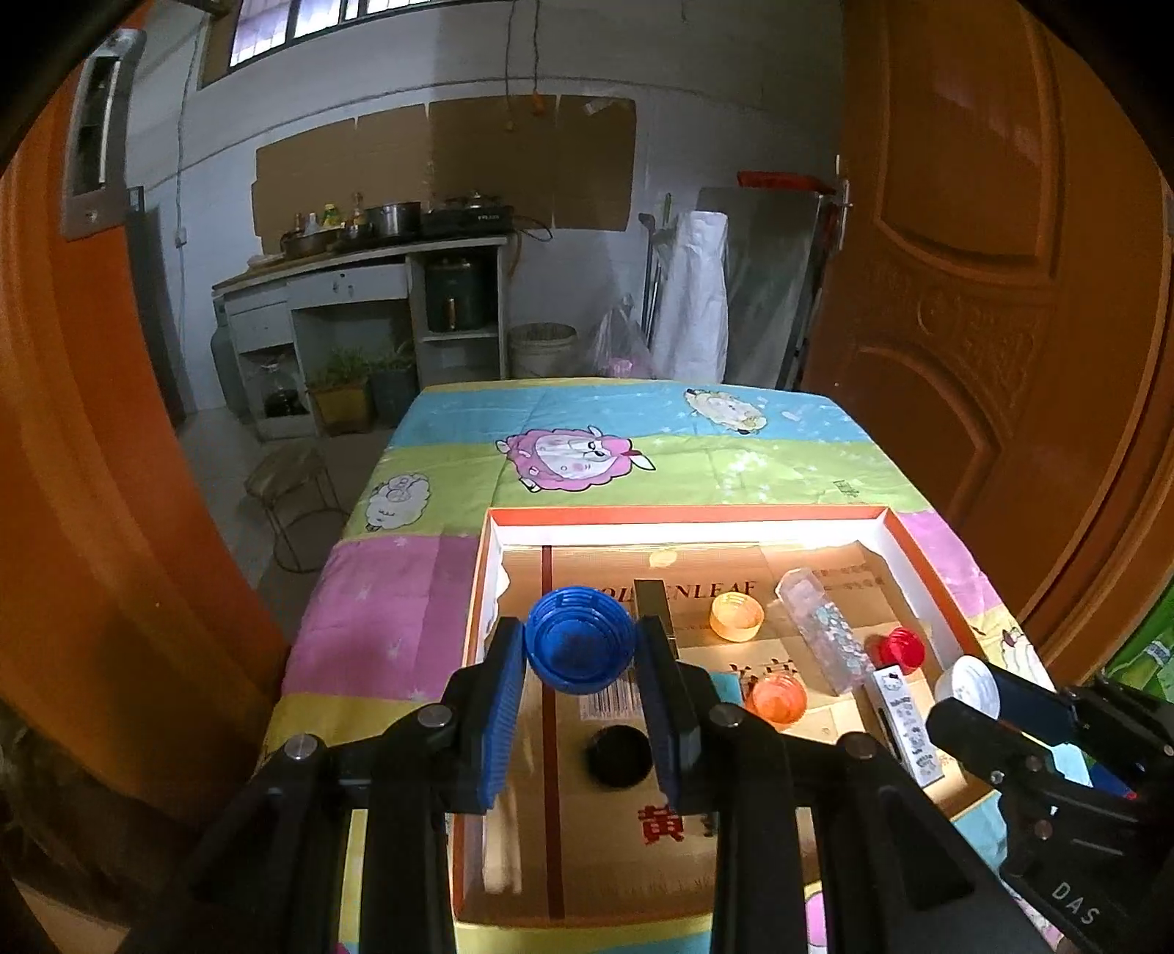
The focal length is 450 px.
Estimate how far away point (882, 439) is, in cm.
75.0
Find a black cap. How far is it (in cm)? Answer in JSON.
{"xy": [618, 756], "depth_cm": 17.2}
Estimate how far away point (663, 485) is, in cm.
35.6
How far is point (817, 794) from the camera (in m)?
0.062
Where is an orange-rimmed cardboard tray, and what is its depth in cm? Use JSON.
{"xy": [483, 579], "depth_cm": 24.2}
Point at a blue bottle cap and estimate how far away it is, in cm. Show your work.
Position in the image: (579, 641)
Edges: (580, 586), (580, 695)
Apparent size = 695 - 586 = 109 px
Physical size ~ 3.0 cm
Distance = focal length * physical size / apparent size = 450 * 3.0 / 109 = 12.4 cm
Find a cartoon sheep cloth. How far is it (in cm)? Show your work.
Position in the image: (587, 448)
Edges: (512, 463), (644, 455)
Apparent size = sqrt((644 - 512)**2 + (463 - 455)**2) = 132 px
Physical size ~ 11.4 cm
Distance = focal length * physical size / apparent size = 450 * 11.4 / 132 = 38.9 cm
